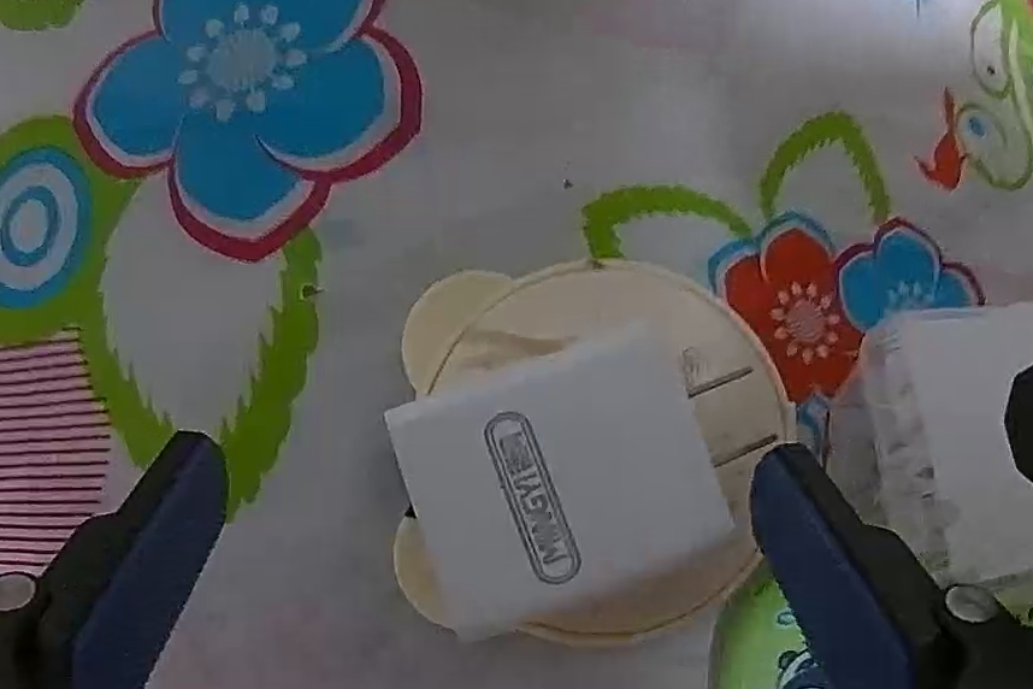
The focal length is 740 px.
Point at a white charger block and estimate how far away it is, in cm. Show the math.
Location: (560, 478)
Edges: (420, 527), (703, 433)
Span in pixels = √((703 − 420)² + (527 − 433)²) = 298 px
True span ≈ 4.5 cm
Depth = focal length × true span / span in pixels = 740 × 4.5 / 298 = 11.2 cm
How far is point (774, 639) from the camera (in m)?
0.12
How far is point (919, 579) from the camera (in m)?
0.07
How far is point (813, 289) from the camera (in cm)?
15.1
